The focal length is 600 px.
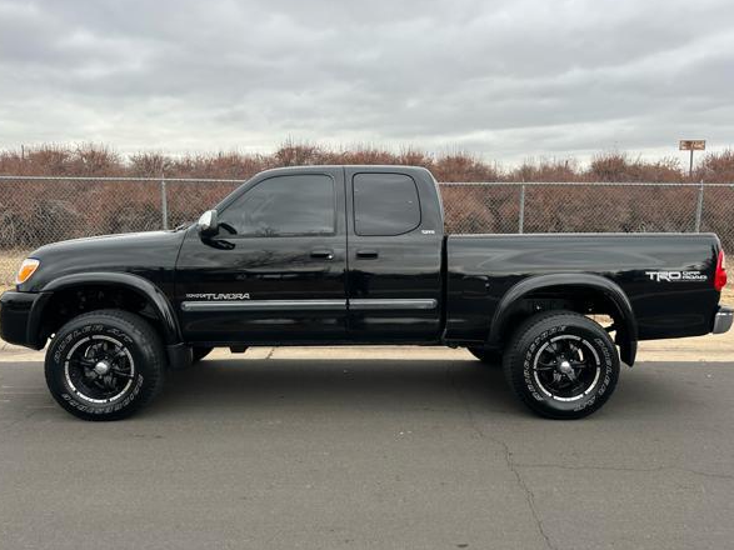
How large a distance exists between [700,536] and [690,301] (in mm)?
2219

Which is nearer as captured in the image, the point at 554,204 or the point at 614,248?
the point at 614,248

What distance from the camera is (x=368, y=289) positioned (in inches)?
184

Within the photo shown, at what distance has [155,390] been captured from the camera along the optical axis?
15.2 ft

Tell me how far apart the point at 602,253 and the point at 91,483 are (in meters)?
3.91

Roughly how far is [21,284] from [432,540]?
371cm

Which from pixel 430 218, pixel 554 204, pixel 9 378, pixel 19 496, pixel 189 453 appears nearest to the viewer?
pixel 19 496

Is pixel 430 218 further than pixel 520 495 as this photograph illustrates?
Yes

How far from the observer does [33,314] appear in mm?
4590

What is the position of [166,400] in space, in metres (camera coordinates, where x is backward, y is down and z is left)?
(-5.10, 1.07, 1.71)

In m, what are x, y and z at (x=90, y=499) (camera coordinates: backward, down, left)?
(-3.34, 1.26, 1.55)

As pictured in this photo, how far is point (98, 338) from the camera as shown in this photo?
15.0ft

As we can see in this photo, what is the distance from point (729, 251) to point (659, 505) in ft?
45.0

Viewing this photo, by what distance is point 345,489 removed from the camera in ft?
11.4

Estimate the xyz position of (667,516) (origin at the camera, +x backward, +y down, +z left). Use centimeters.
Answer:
(-316, 127, -158)

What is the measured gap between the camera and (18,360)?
6432 millimetres

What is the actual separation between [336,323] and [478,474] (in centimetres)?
161

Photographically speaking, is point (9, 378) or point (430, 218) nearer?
point (430, 218)

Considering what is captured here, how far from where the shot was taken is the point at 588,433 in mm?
4371

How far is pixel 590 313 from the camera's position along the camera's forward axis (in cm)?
520

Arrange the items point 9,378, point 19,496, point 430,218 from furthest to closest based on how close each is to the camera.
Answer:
point 9,378
point 430,218
point 19,496

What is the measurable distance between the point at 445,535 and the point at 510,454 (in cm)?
116

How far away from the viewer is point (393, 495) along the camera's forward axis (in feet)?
11.1
